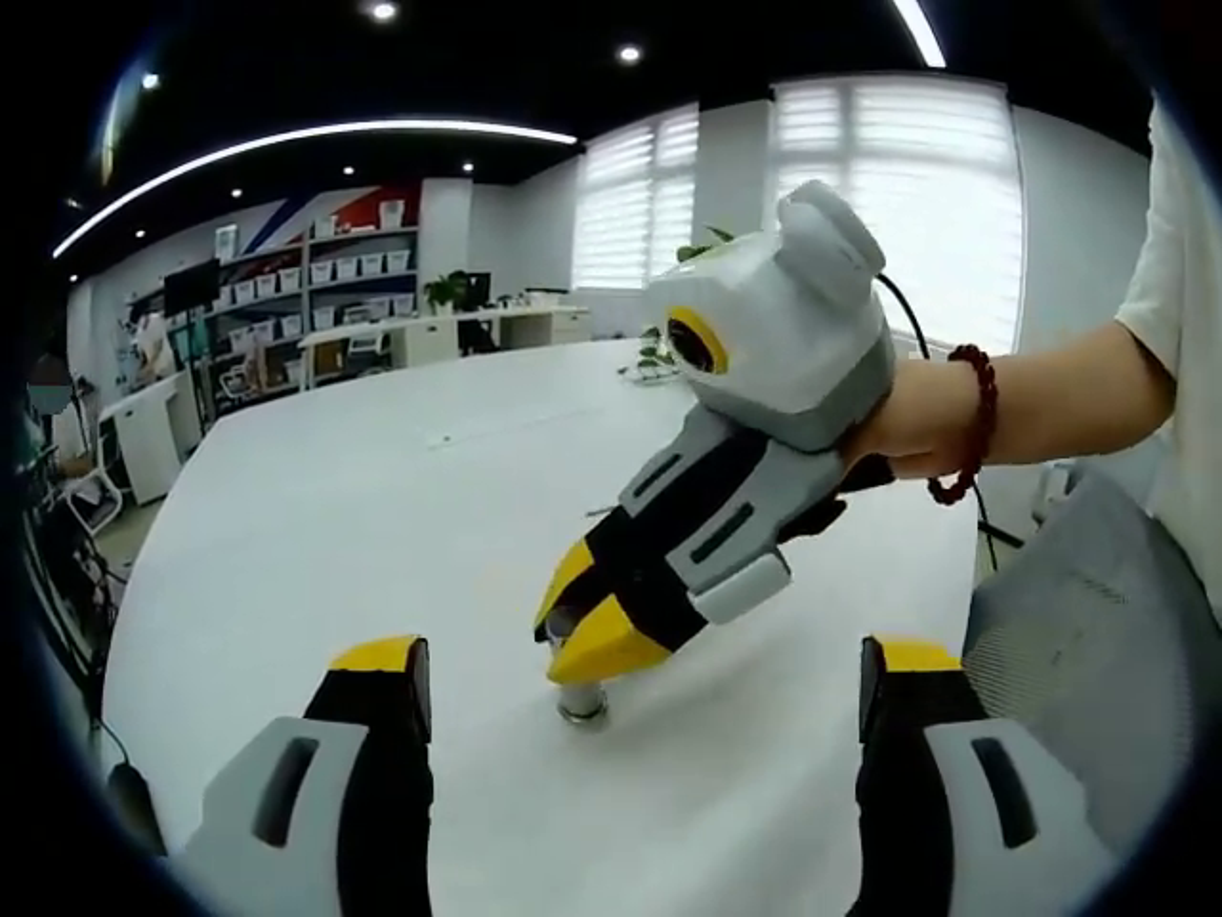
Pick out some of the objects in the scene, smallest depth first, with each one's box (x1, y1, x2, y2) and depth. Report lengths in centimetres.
1. white desk: [298, 306, 590, 390], 243.6 cm
2. white window blind: [573, 105, 699, 288], 310.6 cm
3. white storage bin: [336, 256, 359, 281], 335.5 cm
4. white storage bin: [378, 199, 405, 229], 343.9 cm
5. white storage bin: [361, 252, 384, 277], 354.9 cm
6. white storage bin: [386, 248, 411, 273], 375.9 cm
7. white storage bin: [391, 294, 416, 317], 400.2 cm

